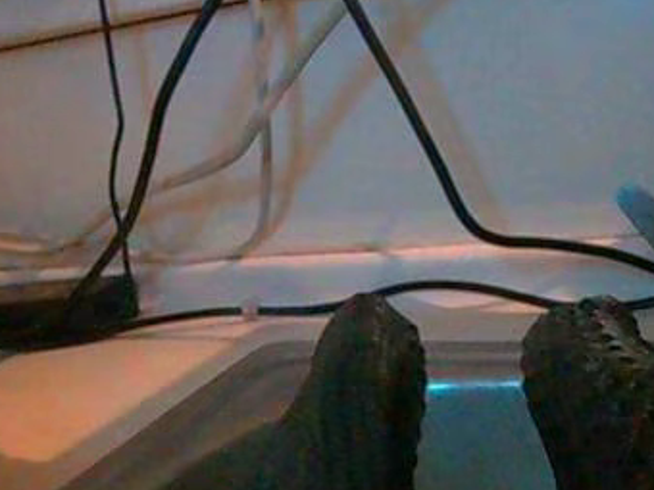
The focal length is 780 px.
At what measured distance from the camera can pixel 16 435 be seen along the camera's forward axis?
0.392m

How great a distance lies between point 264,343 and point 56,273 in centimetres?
21.2

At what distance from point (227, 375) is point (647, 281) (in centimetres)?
22.9

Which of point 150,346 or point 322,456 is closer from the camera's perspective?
point 322,456

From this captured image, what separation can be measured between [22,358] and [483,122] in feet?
1.076

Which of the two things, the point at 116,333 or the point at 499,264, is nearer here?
the point at 499,264

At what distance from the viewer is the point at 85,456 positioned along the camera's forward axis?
1.160 feet

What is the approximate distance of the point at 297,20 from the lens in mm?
454

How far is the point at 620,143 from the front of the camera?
0.400 m

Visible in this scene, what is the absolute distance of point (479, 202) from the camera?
0.446m

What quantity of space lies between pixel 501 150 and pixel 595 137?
0.176ft

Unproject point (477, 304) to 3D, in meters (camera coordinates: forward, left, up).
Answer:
(0.437, -0.087, -0.035)

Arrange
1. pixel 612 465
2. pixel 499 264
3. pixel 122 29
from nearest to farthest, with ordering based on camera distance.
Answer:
pixel 612 465 → pixel 499 264 → pixel 122 29

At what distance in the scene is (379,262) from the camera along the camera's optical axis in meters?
0.475

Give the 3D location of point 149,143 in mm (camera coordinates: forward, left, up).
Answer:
(441, 97, 56)

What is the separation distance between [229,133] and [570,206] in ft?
0.728

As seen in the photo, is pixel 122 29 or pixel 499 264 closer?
pixel 499 264

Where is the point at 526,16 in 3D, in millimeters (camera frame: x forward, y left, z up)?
(400, -105, 120)

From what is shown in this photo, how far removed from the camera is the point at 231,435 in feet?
1.186

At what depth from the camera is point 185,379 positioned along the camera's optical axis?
1.404ft

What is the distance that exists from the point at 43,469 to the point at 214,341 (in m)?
0.148

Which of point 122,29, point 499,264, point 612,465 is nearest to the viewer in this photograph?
point 612,465

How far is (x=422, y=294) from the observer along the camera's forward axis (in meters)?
0.457
